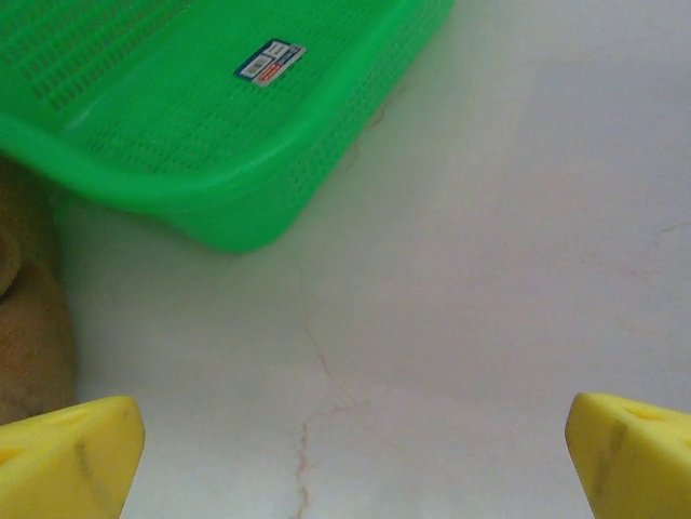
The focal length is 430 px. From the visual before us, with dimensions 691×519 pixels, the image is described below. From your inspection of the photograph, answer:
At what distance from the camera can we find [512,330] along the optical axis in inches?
8.26

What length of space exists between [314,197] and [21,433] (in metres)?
0.206

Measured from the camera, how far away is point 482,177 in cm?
26.2

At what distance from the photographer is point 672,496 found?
65 millimetres

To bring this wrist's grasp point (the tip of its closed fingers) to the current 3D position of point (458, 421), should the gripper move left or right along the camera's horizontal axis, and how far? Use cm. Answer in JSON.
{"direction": "right", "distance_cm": 4.9}

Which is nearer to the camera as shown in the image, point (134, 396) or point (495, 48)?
point (134, 396)

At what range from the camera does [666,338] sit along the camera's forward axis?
20.1cm

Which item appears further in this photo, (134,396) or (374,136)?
(374,136)

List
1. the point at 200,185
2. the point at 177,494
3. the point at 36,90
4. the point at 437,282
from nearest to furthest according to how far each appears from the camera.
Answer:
the point at 200,185 → the point at 177,494 → the point at 437,282 → the point at 36,90

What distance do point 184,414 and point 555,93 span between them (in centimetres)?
31.0

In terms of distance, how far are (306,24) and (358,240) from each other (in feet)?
0.724

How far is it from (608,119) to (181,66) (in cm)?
31.8

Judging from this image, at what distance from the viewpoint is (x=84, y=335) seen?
0.228m

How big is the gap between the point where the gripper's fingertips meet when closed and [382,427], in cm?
10.8

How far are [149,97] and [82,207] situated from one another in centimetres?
10.2

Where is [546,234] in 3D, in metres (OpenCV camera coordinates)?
(0.113, -0.014, 0.237)

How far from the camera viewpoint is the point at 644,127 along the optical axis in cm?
27.4

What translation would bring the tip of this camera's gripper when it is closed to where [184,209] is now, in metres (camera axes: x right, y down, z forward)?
(-0.060, -0.053, 0.059)

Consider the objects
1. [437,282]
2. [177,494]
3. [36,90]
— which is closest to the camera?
[177,494]

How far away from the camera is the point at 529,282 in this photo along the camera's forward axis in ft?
0.730

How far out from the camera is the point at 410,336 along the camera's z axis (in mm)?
213

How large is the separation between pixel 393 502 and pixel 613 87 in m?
0.304

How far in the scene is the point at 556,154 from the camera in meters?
0.268

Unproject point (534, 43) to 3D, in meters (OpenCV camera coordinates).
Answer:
(0.147, -0.167, 0.327)

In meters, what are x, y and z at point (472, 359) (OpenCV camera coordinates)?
(0.061, 0.048, 0.204)

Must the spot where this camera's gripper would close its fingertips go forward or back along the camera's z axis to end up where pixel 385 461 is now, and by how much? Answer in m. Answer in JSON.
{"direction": "forward", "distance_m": 0.091}

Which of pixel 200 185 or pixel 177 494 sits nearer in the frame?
pixel 200 185
